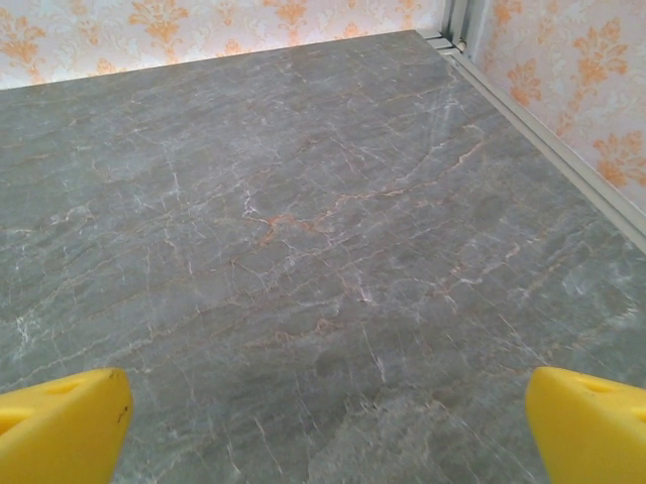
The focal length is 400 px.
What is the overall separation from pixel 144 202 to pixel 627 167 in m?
0.386

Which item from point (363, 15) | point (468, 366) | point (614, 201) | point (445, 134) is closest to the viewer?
point (468, 366)

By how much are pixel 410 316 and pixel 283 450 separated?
0.298 feet

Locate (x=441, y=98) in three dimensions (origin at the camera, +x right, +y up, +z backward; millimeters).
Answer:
(103, 127, -355)

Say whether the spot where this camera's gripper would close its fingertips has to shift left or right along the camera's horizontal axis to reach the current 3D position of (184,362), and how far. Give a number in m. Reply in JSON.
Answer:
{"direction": "left", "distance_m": 0.072}

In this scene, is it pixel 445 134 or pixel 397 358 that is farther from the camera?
pixel 445 134

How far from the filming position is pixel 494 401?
0.180 meters

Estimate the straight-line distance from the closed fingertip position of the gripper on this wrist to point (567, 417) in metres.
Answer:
0.050

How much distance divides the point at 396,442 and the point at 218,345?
0.098 metres

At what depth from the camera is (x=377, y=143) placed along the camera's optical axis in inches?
12.31

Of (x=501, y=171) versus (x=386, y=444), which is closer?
(x=386, y=444)

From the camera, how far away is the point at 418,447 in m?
0.169

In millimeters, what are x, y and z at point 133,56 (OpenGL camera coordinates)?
(-214, 202, -433)

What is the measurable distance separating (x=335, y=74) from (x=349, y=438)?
334 millimetres

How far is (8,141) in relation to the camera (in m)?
0.332

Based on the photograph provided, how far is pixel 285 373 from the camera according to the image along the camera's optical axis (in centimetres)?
19.3

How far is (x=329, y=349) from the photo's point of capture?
0.200 m

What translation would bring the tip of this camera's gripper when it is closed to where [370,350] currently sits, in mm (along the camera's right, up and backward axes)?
(22, -21, -106)

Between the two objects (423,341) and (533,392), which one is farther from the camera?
(423,341)

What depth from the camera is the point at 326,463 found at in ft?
0.545

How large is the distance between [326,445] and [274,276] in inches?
3.76

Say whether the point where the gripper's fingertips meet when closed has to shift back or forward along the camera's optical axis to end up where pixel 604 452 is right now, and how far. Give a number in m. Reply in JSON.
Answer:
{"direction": "back", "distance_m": 0.024}

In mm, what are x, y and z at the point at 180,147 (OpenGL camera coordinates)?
(-119, 74, -318)

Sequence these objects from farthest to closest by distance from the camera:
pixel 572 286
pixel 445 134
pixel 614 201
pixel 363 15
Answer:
pixel 363 15, pixel 445 134, pixel 614 201, pixel 572 286

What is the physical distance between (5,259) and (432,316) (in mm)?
263

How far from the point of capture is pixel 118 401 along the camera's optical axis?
0.090 meters

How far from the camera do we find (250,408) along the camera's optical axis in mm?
182
